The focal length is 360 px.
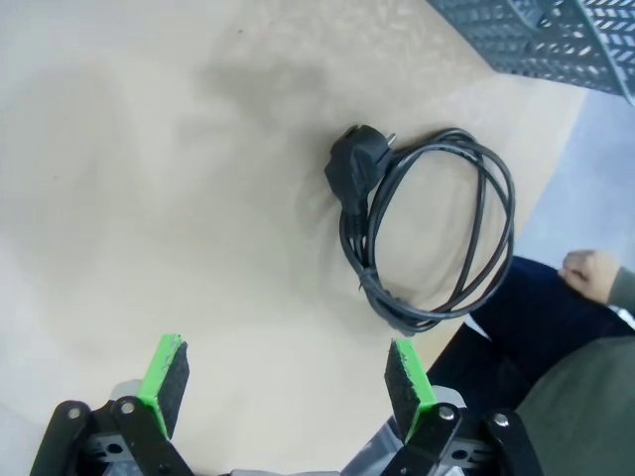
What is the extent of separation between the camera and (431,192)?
9.56 inches

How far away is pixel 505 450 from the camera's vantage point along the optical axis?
0.238 ft

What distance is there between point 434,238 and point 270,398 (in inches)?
7.26

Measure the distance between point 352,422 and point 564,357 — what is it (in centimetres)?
31.5

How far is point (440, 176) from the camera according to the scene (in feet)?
0.786

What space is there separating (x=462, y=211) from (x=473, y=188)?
19 millimetres

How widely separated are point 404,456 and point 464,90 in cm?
23.4

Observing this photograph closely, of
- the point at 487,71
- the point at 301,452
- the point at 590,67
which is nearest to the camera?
the point at 590,67

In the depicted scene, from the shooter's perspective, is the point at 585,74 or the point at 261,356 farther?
the point at 261,356

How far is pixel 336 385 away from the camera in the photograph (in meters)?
0.287

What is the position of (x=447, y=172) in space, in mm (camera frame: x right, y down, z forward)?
(98, -54, 239)

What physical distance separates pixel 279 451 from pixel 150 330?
169 millimetres

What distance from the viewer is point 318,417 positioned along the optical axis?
0.297m

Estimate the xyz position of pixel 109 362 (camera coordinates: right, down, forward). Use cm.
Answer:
(-16.3, 9.2, 25.4)

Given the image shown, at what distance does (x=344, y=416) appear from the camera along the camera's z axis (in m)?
0.299

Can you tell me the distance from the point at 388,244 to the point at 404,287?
3.7 centimetres

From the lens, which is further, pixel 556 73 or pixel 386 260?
pixel 386 260

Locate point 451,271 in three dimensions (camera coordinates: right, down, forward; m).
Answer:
(0.109, 0.017, 0.264)

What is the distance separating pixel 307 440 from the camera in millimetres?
306

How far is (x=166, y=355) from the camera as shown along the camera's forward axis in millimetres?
120

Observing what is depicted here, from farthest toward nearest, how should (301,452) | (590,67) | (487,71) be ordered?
1. (301,452)
2. (487,71)
3. (590,67)

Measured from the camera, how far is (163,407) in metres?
0.101
